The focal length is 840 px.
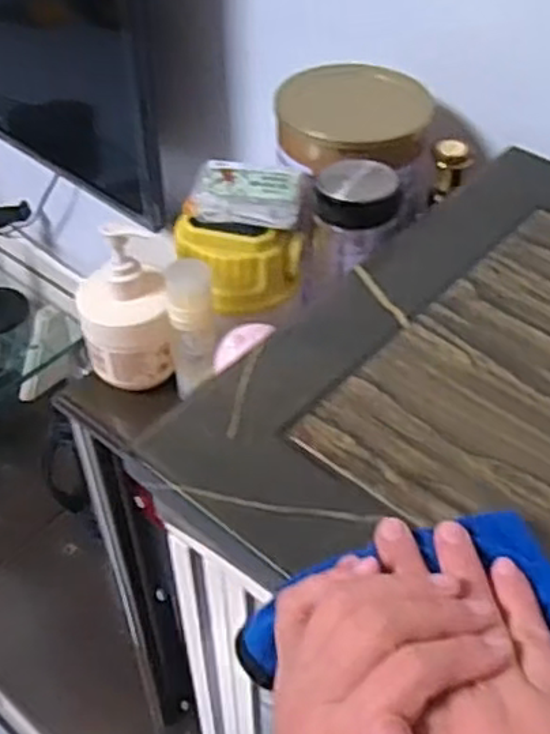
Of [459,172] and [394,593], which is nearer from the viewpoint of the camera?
[394,593]

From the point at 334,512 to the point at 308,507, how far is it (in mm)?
14

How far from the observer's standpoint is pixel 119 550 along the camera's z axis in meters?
0.855

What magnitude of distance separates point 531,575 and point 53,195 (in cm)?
115.0

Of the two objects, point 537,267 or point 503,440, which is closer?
point 503,440

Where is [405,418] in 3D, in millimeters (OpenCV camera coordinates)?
(76, 30, 491)

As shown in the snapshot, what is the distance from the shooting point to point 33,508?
174.0 centimetres

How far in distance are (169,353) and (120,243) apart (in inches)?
3.97

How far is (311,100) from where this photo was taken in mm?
666

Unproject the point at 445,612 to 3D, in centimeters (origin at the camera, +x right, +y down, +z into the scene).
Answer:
(7.2, 10.4, 35.9)

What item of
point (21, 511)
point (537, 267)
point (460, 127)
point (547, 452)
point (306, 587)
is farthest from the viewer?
point (21, 511)

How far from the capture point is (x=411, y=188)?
0.700 metres

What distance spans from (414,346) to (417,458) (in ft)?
0.280

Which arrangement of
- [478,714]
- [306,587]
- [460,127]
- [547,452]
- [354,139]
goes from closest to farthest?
[478,714], [306,587], [547,452], [354,139], [460,127]

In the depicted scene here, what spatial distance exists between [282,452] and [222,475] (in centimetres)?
3.7

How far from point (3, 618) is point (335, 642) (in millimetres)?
1814

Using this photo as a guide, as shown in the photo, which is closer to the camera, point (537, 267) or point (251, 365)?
point (251, 365)

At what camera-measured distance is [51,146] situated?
236.2 centimetres

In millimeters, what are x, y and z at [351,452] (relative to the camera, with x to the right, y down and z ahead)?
(43, 48, 471)

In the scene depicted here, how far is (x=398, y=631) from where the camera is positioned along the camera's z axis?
13.75 inches

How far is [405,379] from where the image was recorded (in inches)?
20.09

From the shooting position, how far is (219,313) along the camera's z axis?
668 mm

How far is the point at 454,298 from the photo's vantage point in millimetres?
562
